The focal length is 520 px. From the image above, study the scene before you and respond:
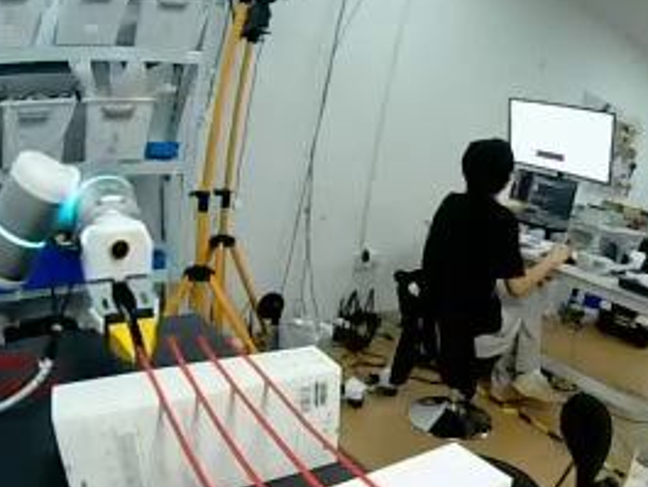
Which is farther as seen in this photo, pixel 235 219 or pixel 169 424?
pixel 235 219

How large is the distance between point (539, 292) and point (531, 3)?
2.578 metres

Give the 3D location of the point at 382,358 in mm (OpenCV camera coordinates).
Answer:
(305, 604, 2667)

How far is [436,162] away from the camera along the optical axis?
3.345 meters

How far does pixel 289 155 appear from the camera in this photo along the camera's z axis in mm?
2794

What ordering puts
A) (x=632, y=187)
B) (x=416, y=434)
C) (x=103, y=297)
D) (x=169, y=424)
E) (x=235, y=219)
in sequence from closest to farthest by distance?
(x=169, y=424) → (x=103, y=297) → (x=416, y=434) → (x=235, y=219) → (x=632, y=187)

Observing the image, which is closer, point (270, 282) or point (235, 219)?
point (235, 219)

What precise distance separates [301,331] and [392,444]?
0.669 m

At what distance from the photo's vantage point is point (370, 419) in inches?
82.54

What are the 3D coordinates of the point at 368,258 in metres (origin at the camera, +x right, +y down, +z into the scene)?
(0.272, 0.092, 3.178)

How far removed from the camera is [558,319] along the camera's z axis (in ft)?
12.124

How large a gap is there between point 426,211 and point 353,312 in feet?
2.741

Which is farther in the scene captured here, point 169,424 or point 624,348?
point 624,348

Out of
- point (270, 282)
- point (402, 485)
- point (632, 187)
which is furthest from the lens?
point (632, 187)

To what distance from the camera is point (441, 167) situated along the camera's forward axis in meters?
3.372

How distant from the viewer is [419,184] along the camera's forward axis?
3.312 m

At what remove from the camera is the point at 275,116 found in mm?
2692

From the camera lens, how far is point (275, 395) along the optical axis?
46.1 centimetres

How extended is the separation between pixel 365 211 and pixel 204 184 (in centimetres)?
137.5

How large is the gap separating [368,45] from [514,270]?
1.724 meters

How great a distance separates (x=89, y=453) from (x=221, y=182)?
231.7 centimetres

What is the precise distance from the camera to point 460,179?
3.492m

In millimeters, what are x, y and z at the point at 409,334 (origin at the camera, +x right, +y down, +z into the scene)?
(338, 358, 2001)
